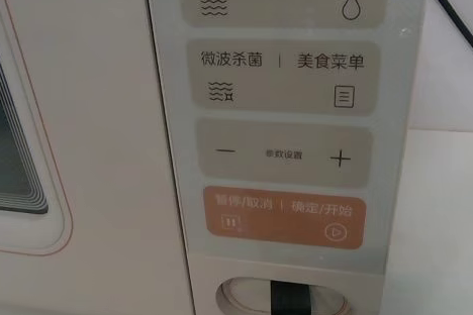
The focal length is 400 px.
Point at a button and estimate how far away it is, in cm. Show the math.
Location: (328, 155)
Endpoints: (198, 146), (370, 158)
Span in the image = sqrt((370 - 198)^2 + (158 - 146)^2) = 172 px
Physical span: about 5.8 cm
Distance from the camera = focal length * physical span / span in the image = 400 * 5.8 / 172 = 13.5 cm
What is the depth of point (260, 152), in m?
0.134
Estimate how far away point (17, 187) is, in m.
0.170
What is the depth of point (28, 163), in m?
0.161
